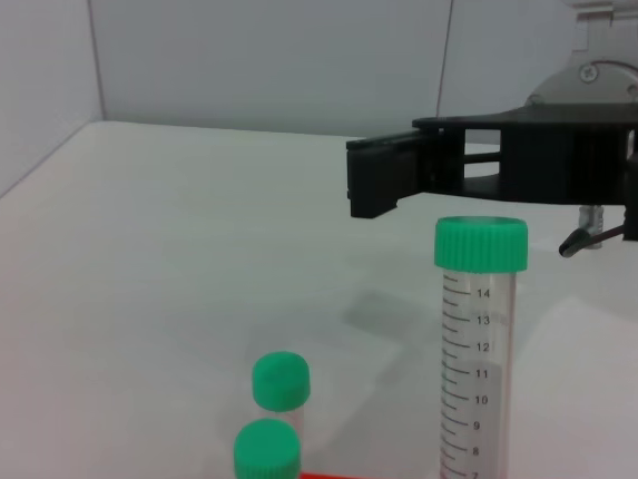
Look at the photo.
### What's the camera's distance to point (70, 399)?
about 38.0 centimetres

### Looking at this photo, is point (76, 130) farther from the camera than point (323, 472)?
yes

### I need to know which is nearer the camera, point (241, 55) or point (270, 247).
point (270, 247)

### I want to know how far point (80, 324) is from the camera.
about 43.8 centimetres

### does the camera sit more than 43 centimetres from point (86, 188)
yes

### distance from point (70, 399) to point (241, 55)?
about 44.7 centimetres

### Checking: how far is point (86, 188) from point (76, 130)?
about 13.4 centimetres

